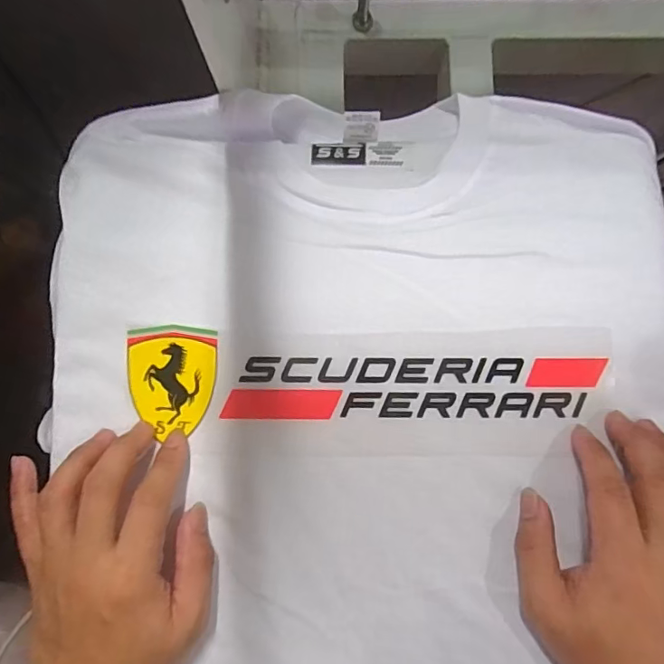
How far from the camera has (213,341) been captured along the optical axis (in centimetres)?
32.9

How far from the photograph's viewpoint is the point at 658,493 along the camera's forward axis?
0.280 m

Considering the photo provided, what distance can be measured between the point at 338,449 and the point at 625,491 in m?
0.166

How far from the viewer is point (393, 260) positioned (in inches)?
13.14

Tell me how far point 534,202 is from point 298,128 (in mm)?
183

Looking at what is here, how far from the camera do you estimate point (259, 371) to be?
0.327 meters

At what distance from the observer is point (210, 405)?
0.325 meters

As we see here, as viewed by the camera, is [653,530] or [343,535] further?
[343,535]

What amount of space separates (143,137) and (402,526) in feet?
1.051

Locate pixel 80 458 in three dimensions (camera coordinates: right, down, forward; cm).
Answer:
(-15.0, 7.5, 30.0)

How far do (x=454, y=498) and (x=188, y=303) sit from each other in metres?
0.214

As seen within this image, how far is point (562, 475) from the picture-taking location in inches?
12.64

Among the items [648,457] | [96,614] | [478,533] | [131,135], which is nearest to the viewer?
[96,614]

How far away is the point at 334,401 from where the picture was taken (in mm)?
325

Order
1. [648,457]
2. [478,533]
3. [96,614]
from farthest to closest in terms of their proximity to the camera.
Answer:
1. [478,533]
2. [648,457]
3. [96,614]

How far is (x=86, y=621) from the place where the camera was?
26.3 centimetres

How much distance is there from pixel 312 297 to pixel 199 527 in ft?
0.521

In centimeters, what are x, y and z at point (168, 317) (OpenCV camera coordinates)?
(-10.8, -1.0, 33.2)

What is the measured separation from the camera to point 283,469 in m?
0.324

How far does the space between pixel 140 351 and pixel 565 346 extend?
0.277m

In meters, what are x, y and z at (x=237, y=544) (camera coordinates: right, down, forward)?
(-0.060, 0.134, 0.319)

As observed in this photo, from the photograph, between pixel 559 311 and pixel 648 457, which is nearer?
pixel 648 457

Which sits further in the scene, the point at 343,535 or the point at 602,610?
the point at 343,535
